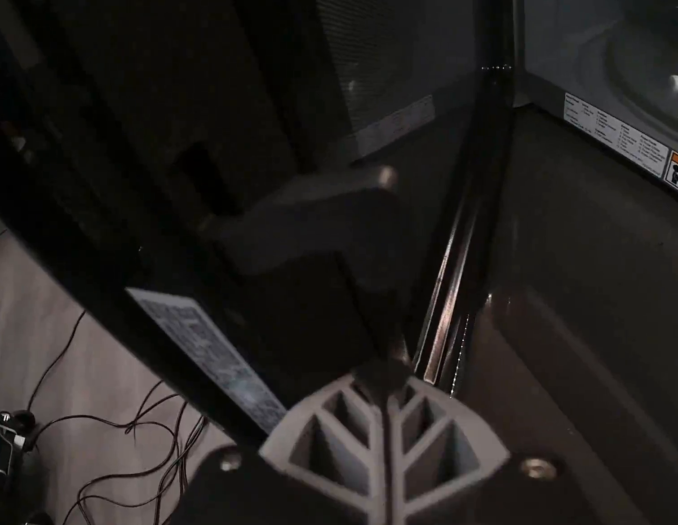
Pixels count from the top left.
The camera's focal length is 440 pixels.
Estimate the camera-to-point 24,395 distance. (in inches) 61.8in or so.
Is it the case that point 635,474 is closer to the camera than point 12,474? Yep
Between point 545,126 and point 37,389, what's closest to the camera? Point 545,126 is in front.
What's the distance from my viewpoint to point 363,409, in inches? Roughly 3.8in.
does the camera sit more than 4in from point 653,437 Yep
